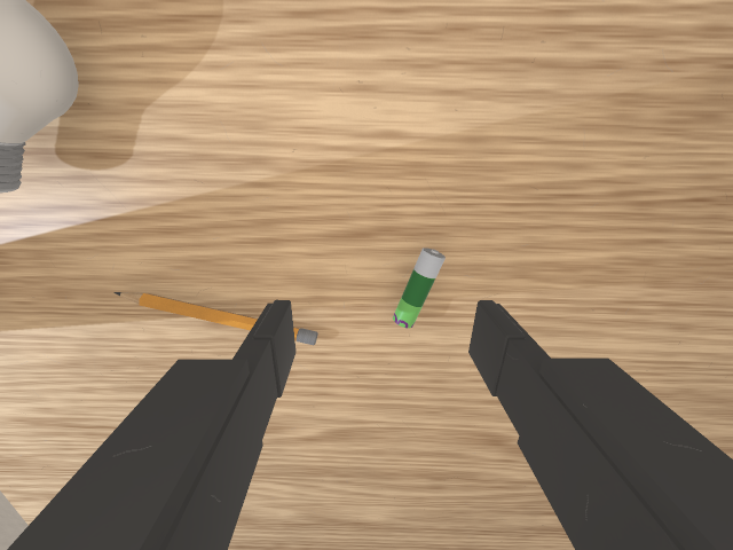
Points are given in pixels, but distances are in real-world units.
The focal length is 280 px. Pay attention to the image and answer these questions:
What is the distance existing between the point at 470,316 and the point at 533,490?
0.675 feet

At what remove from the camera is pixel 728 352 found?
197 millimetres

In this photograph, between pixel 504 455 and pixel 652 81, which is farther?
pixel 504 455

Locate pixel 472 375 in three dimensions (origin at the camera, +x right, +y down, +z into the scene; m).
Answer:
(0.079, 0.074, 0.210)

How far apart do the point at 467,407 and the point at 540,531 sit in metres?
0.196

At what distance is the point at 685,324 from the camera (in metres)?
0.189

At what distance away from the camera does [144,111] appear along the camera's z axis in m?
0.145

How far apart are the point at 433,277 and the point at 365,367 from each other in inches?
3.49

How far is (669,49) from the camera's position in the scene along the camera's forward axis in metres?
0.131

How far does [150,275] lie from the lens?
18.2cm

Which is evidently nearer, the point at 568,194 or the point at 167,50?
the point at 167,50

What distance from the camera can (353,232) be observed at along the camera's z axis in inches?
6.62

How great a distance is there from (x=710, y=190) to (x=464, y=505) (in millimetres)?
309

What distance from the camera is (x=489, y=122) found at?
144 millimetres

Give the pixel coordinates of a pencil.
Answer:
[207, 314]

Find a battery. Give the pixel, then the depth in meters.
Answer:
(418, 287), 0.166 meters

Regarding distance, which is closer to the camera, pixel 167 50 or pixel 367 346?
pixel 167 50

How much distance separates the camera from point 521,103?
14.1 centimetres

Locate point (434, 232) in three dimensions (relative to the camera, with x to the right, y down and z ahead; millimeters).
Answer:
(40, -25, 167)
